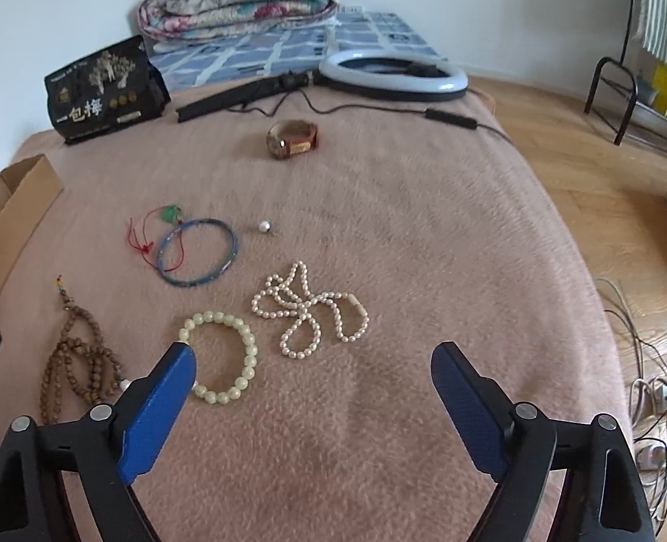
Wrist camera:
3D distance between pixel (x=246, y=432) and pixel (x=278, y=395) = 3 cm.
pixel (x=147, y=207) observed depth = 28 cm.
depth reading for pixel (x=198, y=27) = 80 cm.
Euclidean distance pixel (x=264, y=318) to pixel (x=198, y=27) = 113 cm.
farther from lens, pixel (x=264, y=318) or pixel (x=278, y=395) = Pixel (x=264, y=318).
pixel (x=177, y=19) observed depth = 76 cm.
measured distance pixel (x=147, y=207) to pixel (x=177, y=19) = 100 cm.
